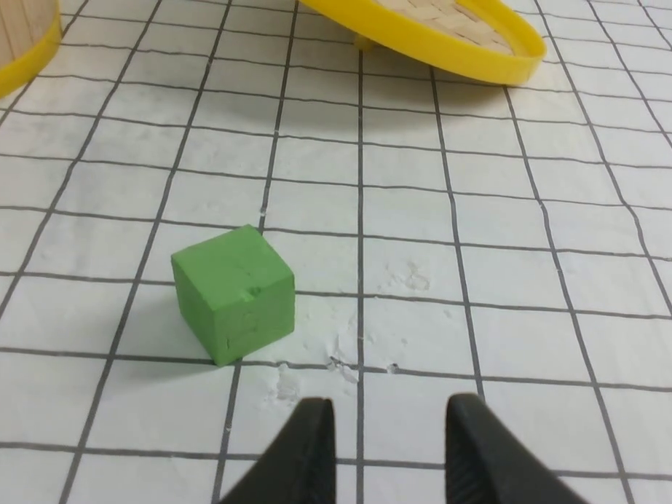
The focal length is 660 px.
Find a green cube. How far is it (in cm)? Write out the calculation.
Location: (234, 275)
Endpoints: (211, 239), (262, 346)
Size in the image = √((262 - 211)² + (346 - 239)²) = 119 px
Physical size ≈ 4.6 cm
Distance = focal length × physical size / size in the image = 660 × 4.6 / 119 = 25.5 cm
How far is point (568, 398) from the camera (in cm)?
25.9
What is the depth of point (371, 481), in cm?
22.7
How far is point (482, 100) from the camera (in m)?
0.42
